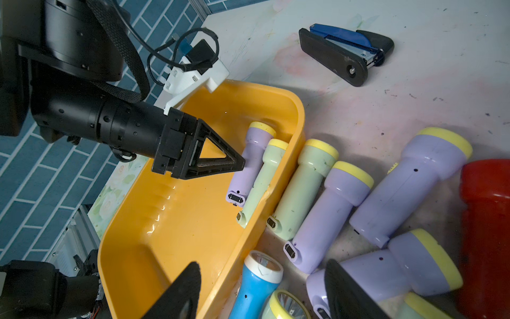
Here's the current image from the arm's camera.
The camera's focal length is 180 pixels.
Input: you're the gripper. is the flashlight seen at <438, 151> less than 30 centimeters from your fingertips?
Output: Yes.
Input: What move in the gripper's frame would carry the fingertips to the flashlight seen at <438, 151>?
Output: 16.7 centimeters right, 2.5 centimeters up, 9.3 centimeters forward.
